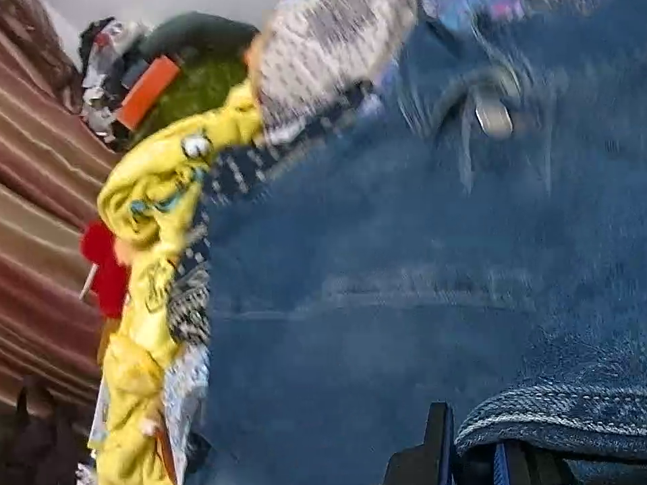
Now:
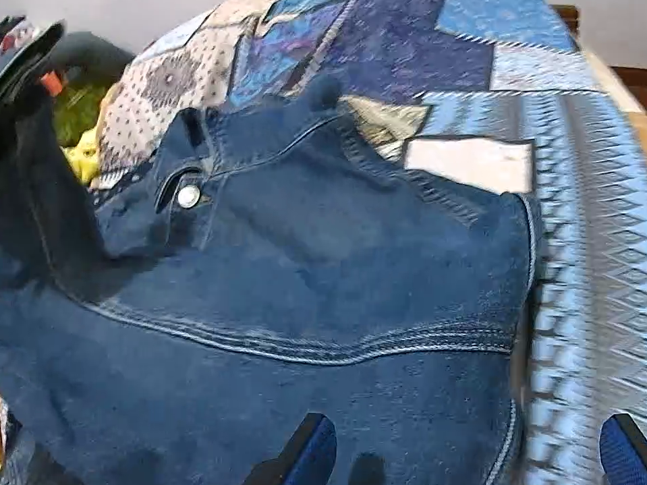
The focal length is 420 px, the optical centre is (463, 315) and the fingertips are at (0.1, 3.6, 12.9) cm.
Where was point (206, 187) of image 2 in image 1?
[522, 107]
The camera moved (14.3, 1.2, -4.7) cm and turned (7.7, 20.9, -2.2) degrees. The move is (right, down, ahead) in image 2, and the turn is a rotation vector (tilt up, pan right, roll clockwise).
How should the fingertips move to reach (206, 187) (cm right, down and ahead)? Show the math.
Match in image 1: (522, 107)
Lens distortion: too large to triangulate
Estimated depth ≈ 25.2 cm
Right of the camera ≈ -18.7 cm
Down from the camera ≈ -9.3 cm
From the fingertips = (right, down, depth) − fingertips = (-18.7, -9.3, 25.2) − (0.1, 3.6, 12.9) = (-18.8, -12.9, 12.3) cm
Is that point where the fingertips would close? no
